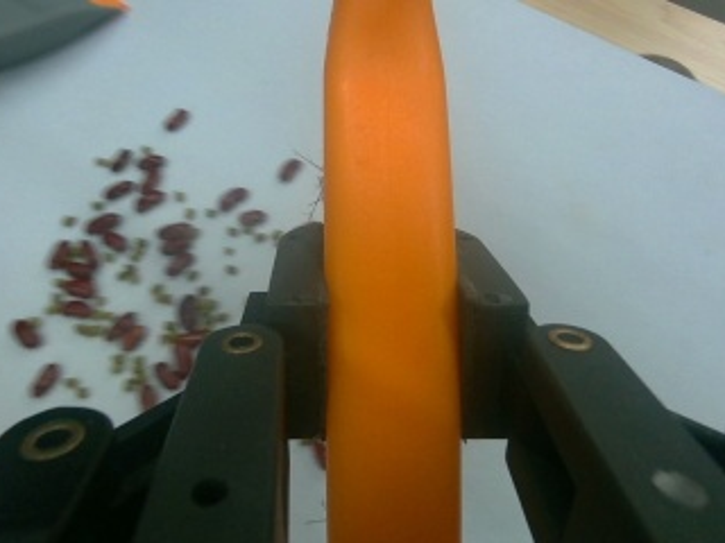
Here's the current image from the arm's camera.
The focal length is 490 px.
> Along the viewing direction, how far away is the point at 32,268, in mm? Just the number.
228
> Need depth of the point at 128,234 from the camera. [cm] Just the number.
23.9
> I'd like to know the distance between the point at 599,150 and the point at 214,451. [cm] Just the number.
28.6
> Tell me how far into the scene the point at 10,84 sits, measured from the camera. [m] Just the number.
0.280
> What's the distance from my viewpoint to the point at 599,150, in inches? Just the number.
11.0
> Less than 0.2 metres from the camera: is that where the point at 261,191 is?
No.
